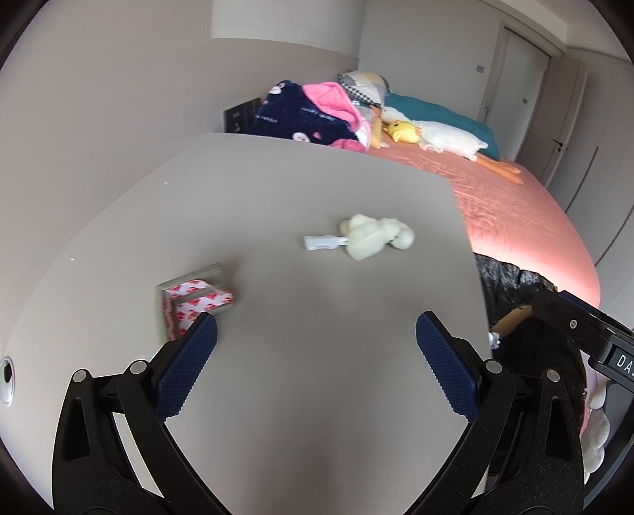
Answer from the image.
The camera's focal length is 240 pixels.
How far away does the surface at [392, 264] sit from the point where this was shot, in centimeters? 23.2 centimeters
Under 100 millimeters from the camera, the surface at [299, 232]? no
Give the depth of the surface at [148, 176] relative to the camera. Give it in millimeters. 312 millimeters
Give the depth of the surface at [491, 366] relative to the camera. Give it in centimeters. 6.1 centimeters
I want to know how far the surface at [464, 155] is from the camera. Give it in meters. 1.327 meters
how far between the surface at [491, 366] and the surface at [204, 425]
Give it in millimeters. 161 millimeters
